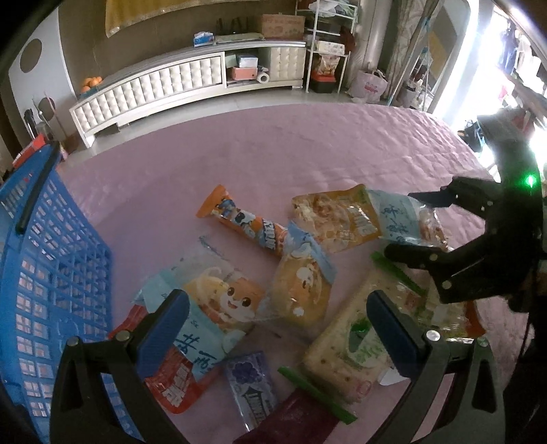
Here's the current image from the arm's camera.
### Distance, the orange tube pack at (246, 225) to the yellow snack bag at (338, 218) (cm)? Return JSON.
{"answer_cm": 9}

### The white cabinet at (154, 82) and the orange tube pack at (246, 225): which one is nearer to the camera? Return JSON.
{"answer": "orange tube pack"}

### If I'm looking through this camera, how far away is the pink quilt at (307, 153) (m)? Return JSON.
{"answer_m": 0.26}

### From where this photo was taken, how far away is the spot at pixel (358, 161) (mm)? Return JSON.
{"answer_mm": 258}

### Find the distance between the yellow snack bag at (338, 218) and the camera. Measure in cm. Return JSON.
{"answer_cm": 20}

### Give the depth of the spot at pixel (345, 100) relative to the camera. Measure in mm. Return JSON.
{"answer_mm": 1314}

